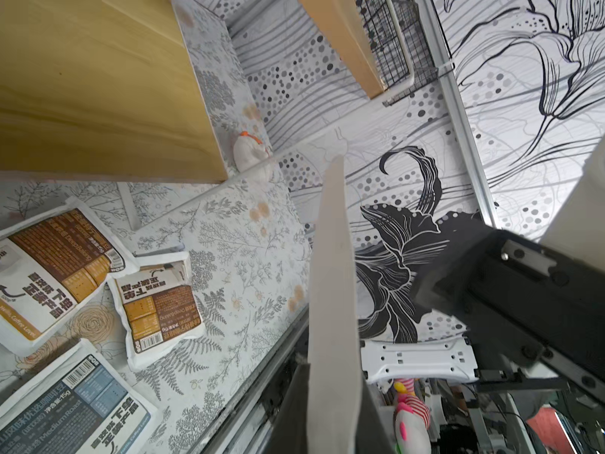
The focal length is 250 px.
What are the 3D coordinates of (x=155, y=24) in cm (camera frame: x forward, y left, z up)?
(25.7, 13.8, 18.0)

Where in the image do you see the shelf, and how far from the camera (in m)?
[74,86], 0.183 m

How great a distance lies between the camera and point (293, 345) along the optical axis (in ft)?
1.76

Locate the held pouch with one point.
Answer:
(334,275)

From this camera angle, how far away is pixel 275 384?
0.46 metres

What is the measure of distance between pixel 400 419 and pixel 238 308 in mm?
583

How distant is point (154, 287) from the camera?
0.33 meters

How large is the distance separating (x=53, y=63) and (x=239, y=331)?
0.38 metres

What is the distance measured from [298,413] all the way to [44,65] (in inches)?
9.21

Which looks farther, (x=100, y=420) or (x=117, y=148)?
(x=100, y=420)

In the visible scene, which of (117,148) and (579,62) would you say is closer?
(117,148)

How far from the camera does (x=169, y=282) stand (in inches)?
13.24

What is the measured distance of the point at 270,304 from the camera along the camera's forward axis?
52.3 cm

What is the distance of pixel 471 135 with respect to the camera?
0.55m

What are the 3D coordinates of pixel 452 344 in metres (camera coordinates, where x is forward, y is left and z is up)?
(0.419, -0.260, -0.190)

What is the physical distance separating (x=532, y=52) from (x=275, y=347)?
76.0 centimetres

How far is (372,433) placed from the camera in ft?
0.20

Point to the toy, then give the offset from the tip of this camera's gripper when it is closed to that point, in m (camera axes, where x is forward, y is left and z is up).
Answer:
[249, 151], offset (0.426, 0.111, 0.191)

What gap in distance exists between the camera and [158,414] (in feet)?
1.00

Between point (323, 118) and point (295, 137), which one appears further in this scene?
point (295, 137)
